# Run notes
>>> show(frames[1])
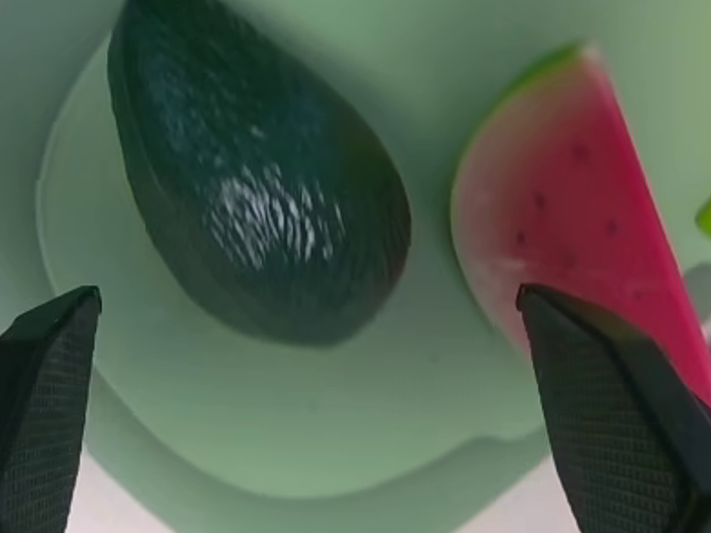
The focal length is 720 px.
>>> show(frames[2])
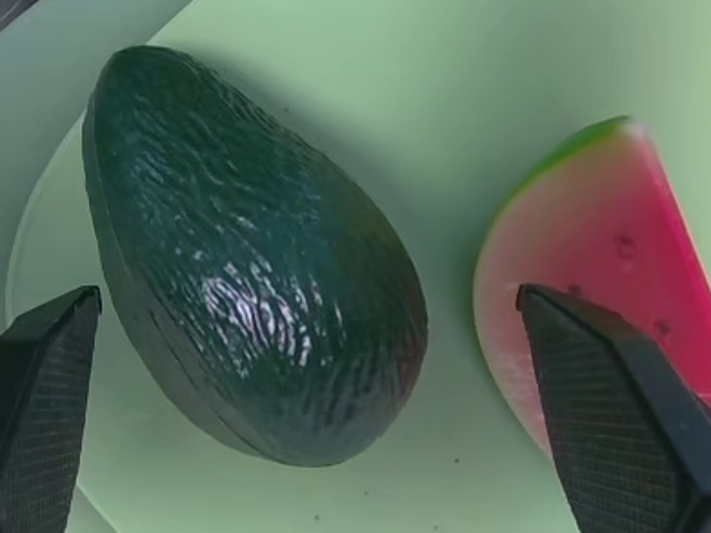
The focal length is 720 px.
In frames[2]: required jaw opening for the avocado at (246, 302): 5.5 cm
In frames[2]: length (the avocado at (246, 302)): 8.9 cm
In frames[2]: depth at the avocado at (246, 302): 13.1 cm
